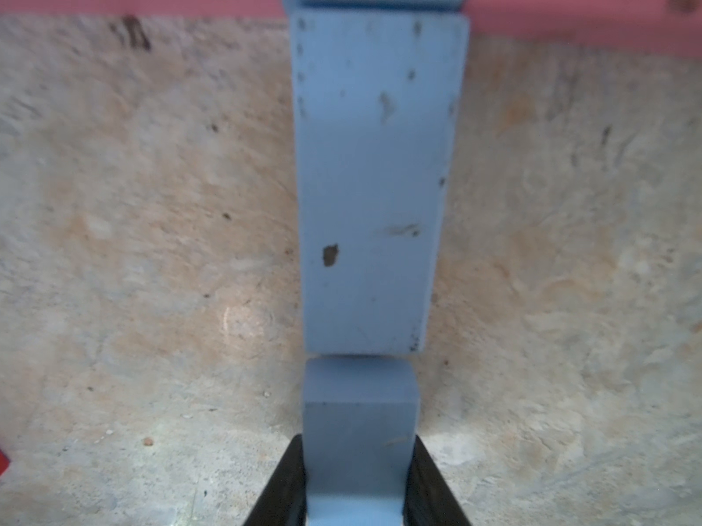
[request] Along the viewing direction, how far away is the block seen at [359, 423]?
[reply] From where the picture was taken, the block seen at [359, 423] is about 69 mm away.
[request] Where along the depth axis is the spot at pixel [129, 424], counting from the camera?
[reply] The distance between the camera and the spot at pixel [129, 424] comes out to 96 mm.
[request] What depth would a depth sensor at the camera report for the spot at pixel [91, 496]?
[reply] The scene depth at the spot at pixel [91, 496] is 108 mm.
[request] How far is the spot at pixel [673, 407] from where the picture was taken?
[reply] The distance between the lens and the spot at pixel [673, 407] is 96 mm.
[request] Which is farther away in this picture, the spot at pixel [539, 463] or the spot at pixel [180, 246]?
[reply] Between the spot at pixel [539, 463] and the spot at pixel [180, 246], the greater distance from the camera belongs to the spot at pixel [539, 463].
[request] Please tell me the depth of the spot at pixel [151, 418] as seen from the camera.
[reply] The estimated depth of the spot at pixel [151, 418] from the camera is 95 mm.
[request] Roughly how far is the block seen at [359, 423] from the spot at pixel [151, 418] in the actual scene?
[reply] The 3D distance between the block seen at [359, 423] and the spot at pixel [151, 418] comes to 73 mm.
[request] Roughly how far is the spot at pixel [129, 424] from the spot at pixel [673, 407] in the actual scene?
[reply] Taking depth into account, the spot at pixel [129, 424] and the spot at pixel [673, 407] are 182 mm apart.
